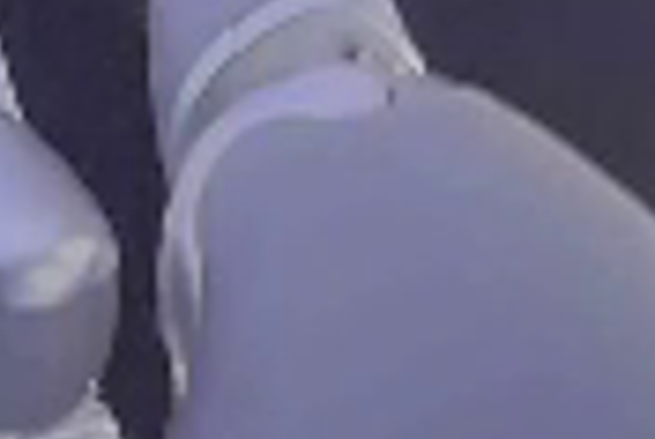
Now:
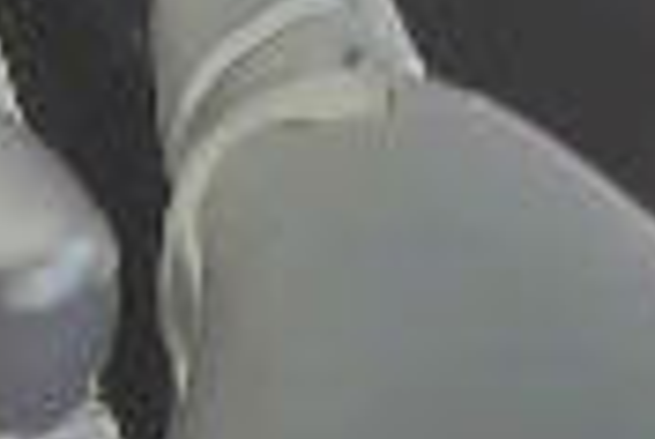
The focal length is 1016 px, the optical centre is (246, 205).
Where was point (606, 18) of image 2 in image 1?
out of view
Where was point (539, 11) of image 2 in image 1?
out of view
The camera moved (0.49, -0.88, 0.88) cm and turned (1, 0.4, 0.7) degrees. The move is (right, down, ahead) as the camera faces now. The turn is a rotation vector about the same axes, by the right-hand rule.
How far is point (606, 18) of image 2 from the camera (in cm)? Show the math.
In image 1: out of view, so can't triangulate
Estimated depth ≈ 112.1 cm
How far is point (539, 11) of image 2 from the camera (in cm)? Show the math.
In image 1: out of view, so can't triangulate
Estimated depth ≈ 112.8 cm
